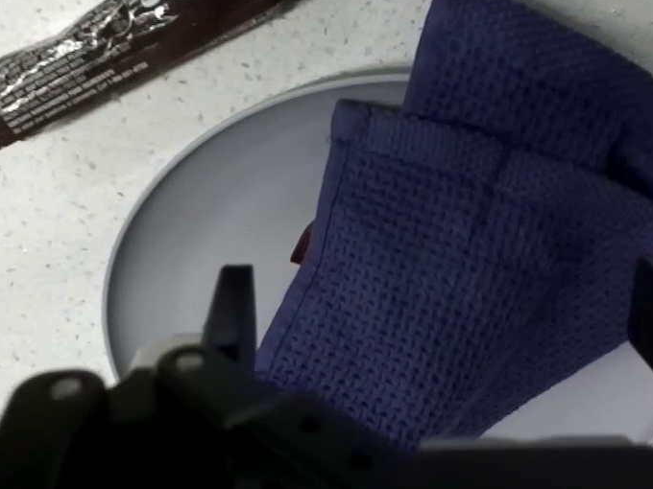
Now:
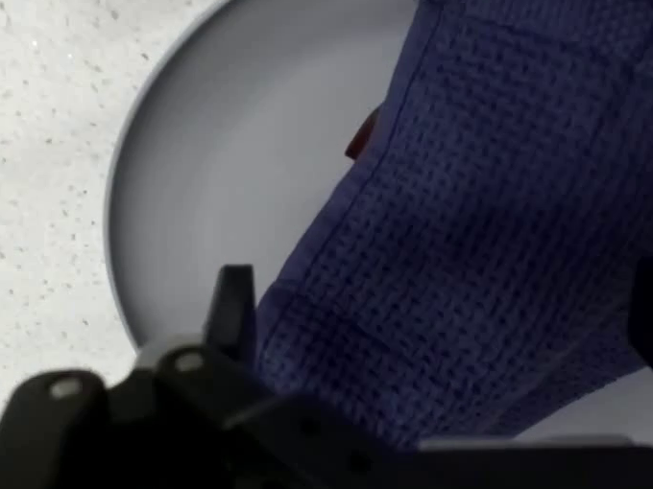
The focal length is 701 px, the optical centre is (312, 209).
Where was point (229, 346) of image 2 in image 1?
on the gripper
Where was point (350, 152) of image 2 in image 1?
[294, 259]
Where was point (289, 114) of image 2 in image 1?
[242, 228]
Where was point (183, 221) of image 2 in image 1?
[167, 318]
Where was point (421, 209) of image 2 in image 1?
[351, 305]
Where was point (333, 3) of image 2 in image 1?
[266, 145]
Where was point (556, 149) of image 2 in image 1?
[444, 252]
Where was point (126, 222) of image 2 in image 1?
[120, 326]
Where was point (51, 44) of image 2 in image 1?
[42, 193]
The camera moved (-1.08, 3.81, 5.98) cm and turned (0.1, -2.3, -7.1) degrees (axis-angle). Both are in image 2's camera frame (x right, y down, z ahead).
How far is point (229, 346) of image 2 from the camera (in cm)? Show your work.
Same point in image 1: it moves with the camera, so can't triangulate
Estimated depth ≈ 12.4 cm
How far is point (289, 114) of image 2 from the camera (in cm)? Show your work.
Same point in image 1: (242, 228)
Lens distortion: small
With the camera's turn undone = (242, 228) rotated by (-0.1, 2.3, 7.1) degrees = (268, 222)
Disparity in y = 222 − 114 = 108 px
Pixels from centre = 222 − 209 = 13 px
Depth = (focal length × move down − pixels from centre × move ahead) ÷ disparity = (701 × 3.81 − 13 × 5.98) ÷ 108 = (2670.81 − 77.74) ÷ 108 = 2593.07 ÷ 108 = 24.0 cm
